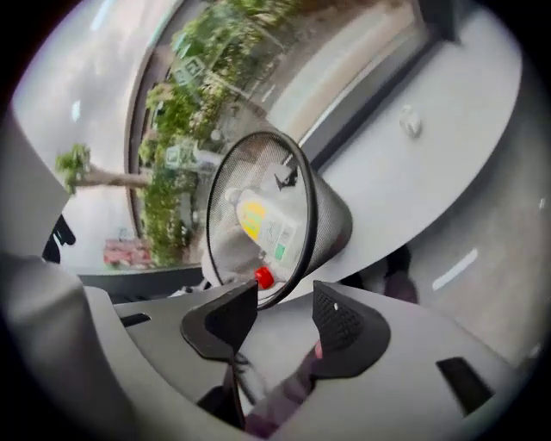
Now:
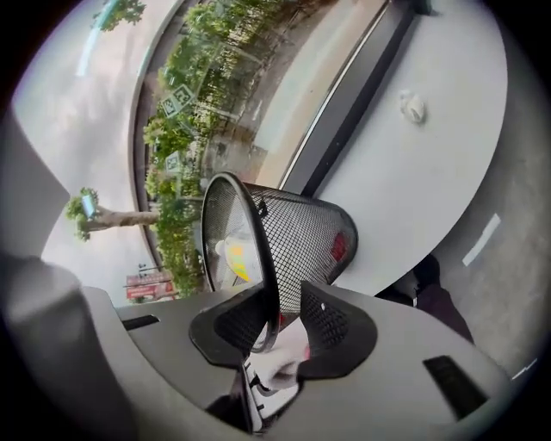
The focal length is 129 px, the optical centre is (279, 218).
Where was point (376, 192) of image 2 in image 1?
[365, 186]
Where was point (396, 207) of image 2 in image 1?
[379, 201]
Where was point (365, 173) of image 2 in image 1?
[358, 168]
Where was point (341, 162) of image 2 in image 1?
[340, 155]
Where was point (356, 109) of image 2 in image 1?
[363, 112]
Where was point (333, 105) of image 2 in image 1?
[344, 104]
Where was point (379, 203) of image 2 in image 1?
[365, 196]
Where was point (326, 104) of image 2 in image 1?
[338, 102]
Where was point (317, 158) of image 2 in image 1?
[319, 147]
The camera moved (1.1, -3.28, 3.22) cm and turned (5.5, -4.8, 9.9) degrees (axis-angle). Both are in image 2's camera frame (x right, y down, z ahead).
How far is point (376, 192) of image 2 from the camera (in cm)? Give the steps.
In image 1: (365, 186)
Lens distortion: too large to triangulate
Depth ≈ 23.1 cm
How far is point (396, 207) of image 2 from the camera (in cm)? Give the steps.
In image 1: (379, 201)
Lens distortion: too large to triangulate
Depth ≈ 20.3 cm
